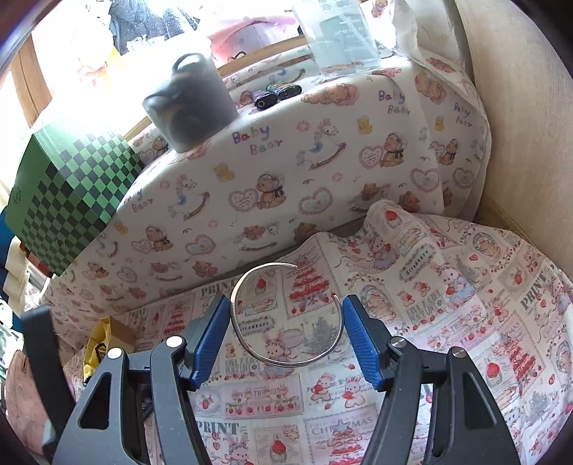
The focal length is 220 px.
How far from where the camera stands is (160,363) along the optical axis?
0.059 metres

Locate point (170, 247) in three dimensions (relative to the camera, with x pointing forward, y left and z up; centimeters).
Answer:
(22.8, 13.2, -0.7)

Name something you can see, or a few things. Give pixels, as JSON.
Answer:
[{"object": "bangle", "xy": [283, 315]}]

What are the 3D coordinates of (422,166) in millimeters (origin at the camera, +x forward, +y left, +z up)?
(188, -141, 78)

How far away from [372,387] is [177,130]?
10.52 inches

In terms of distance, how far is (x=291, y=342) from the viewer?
6.99 inches

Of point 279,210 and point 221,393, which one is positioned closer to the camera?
point 221,393

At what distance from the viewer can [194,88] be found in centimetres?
14.4

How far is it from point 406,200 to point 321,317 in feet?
0.554

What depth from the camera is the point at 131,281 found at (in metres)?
0.255

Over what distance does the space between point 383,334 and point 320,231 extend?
179 millimetres

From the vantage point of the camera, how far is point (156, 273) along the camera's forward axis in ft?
0.833

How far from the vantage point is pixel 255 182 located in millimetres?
196

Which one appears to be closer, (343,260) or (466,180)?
(343,260)

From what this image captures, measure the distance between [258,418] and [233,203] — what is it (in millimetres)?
197

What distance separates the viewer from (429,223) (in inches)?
8.32

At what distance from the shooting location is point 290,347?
0.573ft

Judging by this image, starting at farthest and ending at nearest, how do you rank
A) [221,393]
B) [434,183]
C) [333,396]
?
1. [434,183]
2. [221,393]
3. [333,396]
